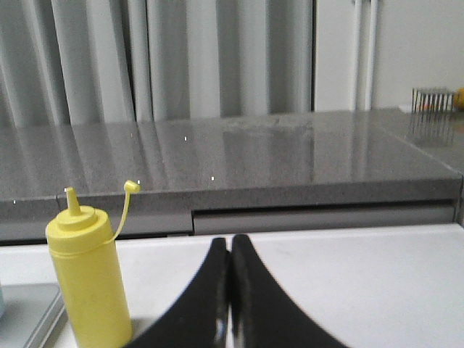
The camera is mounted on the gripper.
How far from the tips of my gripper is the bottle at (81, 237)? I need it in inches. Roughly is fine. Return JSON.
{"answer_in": 11}
